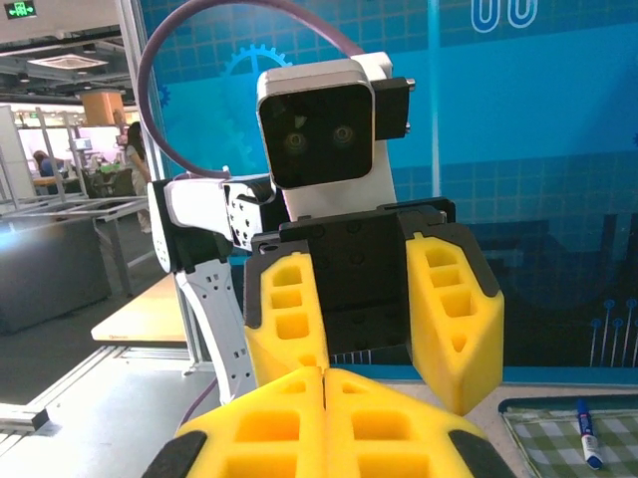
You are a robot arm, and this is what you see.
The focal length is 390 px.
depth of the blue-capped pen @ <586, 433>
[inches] Approx. 22.3 inches.
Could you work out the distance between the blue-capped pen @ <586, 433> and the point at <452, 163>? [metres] Approx. 0.465 metres.
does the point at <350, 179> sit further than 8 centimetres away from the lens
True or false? True.
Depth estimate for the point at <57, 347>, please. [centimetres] Approx. 259.1 centimetres.
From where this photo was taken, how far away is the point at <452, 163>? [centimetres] Approx. 68.6 centimetres.
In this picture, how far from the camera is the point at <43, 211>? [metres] Approx. 3.535 metres.
